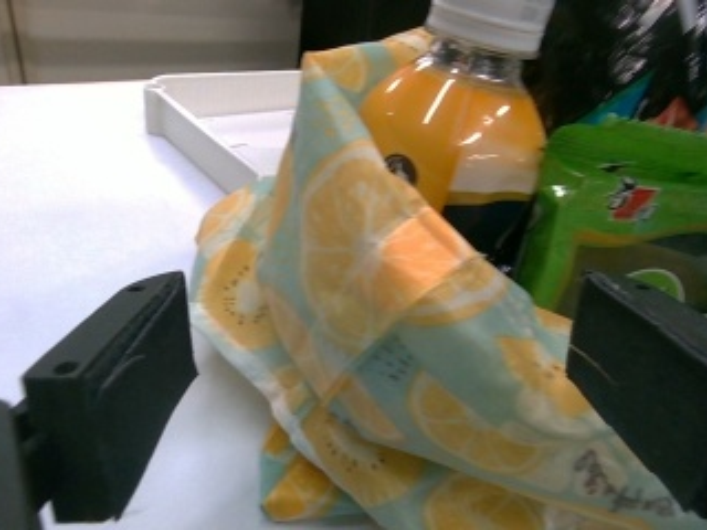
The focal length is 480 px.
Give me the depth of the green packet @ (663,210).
That's 14.5 cm.
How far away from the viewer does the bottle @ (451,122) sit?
13.2 cm, roughly.
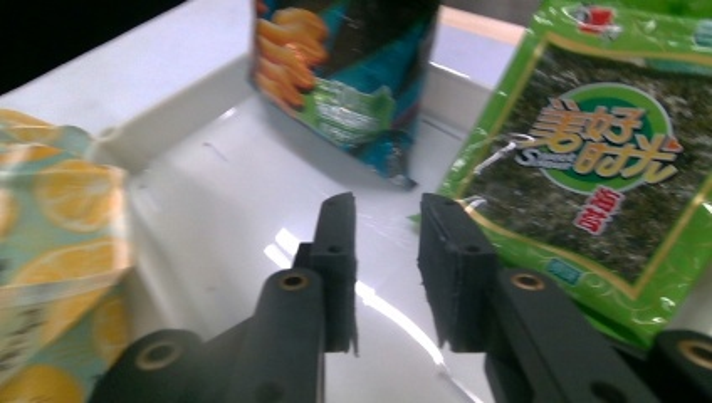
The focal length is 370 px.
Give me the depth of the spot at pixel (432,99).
That's 24.8 cm.
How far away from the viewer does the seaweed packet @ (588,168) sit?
16.0 cm, roughly.
